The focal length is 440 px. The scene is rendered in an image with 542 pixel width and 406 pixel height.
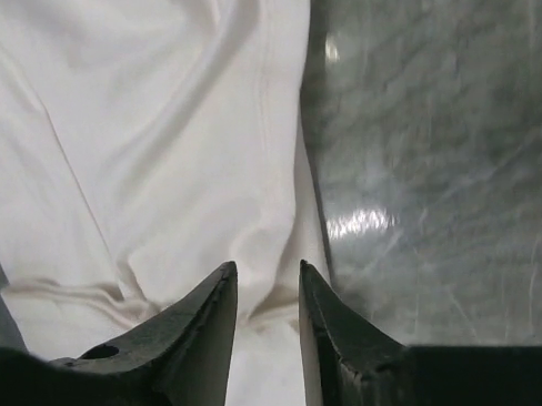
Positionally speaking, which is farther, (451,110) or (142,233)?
(142,233)

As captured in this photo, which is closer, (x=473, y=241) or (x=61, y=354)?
(x=473, y=241)

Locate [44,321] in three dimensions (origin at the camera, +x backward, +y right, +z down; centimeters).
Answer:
(-32.3, -16.8, 8.8)

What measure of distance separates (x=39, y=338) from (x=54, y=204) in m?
0.12

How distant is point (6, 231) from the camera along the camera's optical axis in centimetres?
30.5

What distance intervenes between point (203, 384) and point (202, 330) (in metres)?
0.01

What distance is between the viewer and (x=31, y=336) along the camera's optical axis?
335mm

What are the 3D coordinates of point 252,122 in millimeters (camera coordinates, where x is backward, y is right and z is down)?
(-209, -9, -38)

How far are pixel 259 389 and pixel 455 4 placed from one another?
220 mm

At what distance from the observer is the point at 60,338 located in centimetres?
32.4

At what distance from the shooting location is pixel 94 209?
266 millimetres

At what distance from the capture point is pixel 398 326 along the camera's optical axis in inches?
8.56

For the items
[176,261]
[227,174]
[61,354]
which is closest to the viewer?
[227,174]

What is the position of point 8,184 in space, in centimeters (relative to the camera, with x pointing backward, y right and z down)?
(-28.8, -17.2, -1.2)

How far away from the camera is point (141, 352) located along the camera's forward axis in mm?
75

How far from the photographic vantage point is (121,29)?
22.0cm

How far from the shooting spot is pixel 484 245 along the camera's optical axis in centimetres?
18.9

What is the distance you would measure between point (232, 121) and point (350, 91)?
0.06 metres

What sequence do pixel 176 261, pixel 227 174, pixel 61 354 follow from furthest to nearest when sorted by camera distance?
pixel 61 354, pixel 176 261, pixel 227 174

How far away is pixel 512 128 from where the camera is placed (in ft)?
0.56

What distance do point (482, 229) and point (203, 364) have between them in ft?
0.48

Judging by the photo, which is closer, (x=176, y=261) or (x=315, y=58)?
(x=315, y=58)

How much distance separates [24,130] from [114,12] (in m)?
0.10
